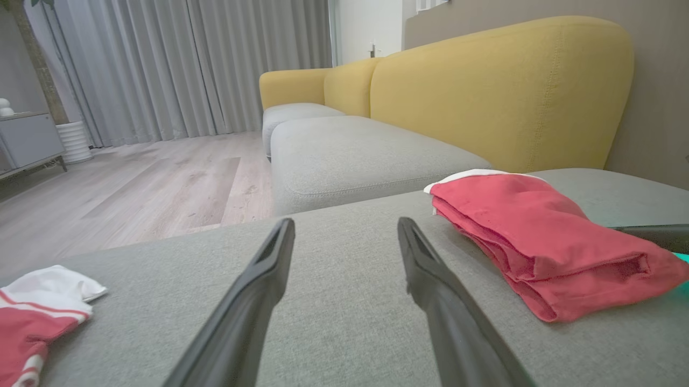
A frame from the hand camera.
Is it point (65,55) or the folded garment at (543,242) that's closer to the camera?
the folded garment at (543,242)

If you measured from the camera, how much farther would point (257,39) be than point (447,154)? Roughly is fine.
8 feet

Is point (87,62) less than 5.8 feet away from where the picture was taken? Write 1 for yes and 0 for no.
0

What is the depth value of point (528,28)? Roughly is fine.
2 feet

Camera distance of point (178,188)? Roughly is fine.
5 feet

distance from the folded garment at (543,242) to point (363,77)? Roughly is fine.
5 feet

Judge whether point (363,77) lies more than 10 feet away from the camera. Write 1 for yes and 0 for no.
0

